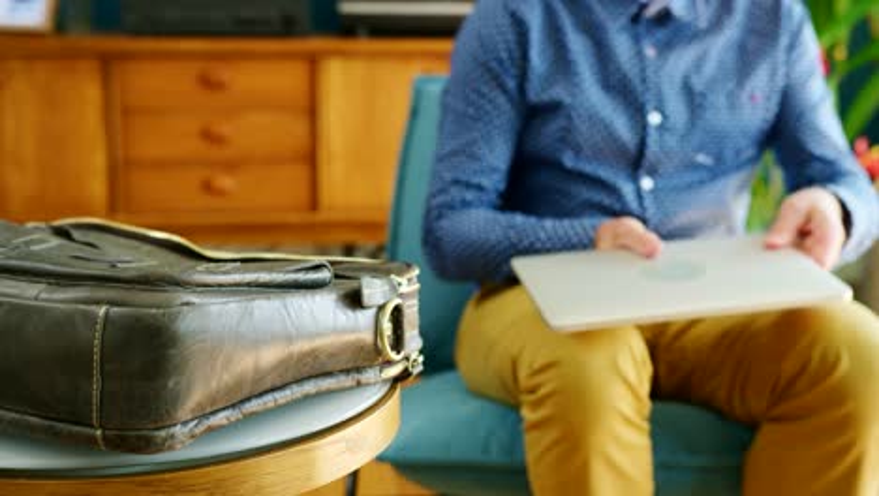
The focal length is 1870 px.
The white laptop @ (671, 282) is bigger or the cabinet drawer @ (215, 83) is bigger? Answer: cabinet drawer
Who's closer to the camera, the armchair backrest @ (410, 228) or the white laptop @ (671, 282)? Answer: white laptop
